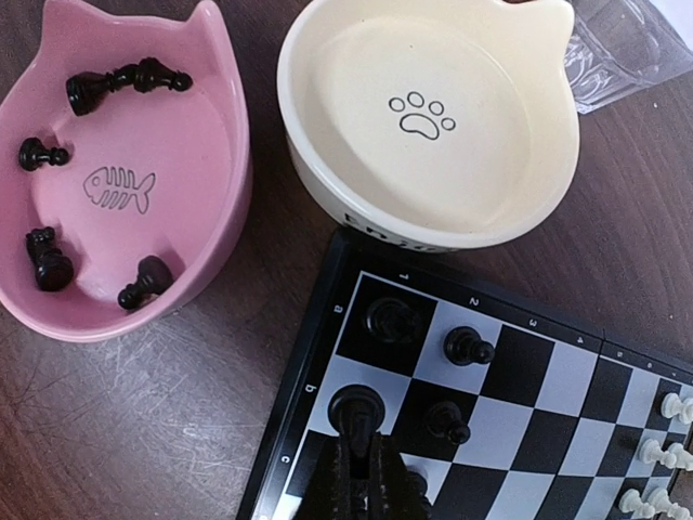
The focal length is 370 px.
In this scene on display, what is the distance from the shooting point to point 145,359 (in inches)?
5.44

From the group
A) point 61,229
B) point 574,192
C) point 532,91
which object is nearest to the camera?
point 61,229

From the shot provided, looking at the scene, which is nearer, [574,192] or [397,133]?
[397,133]

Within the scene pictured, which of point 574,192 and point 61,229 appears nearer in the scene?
point 61,229

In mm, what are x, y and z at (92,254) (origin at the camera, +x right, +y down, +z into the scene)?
(-110, -1, 129)

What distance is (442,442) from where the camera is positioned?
136mm

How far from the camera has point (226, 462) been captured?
13.9 centimetres

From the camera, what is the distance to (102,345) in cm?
13.6

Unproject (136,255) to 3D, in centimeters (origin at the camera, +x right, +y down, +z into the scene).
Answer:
(-8.7, -0.1, 13.2)

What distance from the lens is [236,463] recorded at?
140 mm

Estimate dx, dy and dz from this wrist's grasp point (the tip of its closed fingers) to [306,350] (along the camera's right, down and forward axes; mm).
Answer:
(-18, -20, 40)

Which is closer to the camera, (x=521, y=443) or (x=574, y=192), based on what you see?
(x=521, y=443)

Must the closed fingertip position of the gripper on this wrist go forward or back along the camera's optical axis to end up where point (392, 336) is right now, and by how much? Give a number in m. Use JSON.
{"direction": "forward", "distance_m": 0.037}

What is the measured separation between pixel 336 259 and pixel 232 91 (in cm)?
7.1

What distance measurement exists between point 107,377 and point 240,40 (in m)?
0.172

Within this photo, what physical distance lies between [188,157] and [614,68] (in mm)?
199

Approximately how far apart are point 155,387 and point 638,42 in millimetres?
258

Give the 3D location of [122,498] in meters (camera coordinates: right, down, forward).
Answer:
(-0.113, 0.119, 0.129)

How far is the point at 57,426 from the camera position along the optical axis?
12.7cm

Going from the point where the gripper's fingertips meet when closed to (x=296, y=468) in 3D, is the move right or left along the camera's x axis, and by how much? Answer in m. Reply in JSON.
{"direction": "left", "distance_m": 0.024}

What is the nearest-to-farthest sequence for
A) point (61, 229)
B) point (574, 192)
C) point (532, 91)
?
1. point (61, 229)
2. point (532, 91)
3. point (574, 192)

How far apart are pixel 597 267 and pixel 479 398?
103 mm

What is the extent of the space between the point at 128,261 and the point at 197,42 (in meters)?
0.090

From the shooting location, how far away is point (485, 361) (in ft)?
0.388

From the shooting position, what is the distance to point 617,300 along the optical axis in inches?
6.80

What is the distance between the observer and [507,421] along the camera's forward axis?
0.462ft

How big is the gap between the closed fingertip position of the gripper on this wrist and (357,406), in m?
0.015
